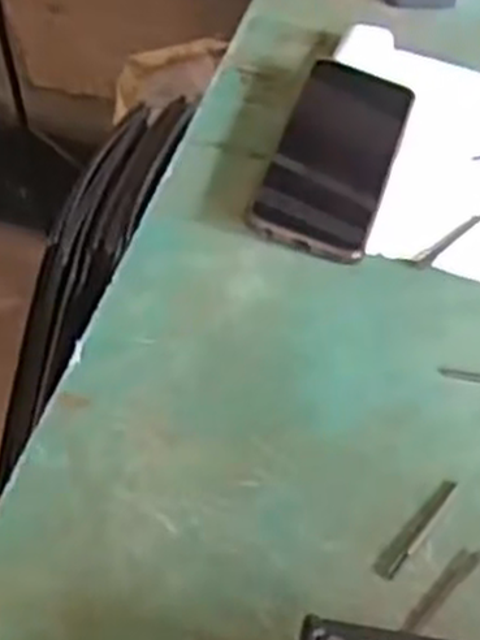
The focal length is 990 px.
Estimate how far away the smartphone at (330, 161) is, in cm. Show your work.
Edges: (365, 72), (300, 247)
Real size parallel to the image plane ≈ 12.1 cm
Size in the image = √((365 − 300)² + (247 − 72)²) = 187 px
Distance from the camera = focal length × real size ÷ size in the image = 990 × 12.1 ÷ 187 = 64.1 cm
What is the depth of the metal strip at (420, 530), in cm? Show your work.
Edges: (455, 481), (379, 576)
Real size parallel to the image plane ≈ 5.9 cm
Size in the image = √((455 − 379)² + (576 − 481)²) = 122 px
Distance from the camera = focal length × real size ÷ size in the image = 990 × 5.9 ÷ 122 = 47.9 cm
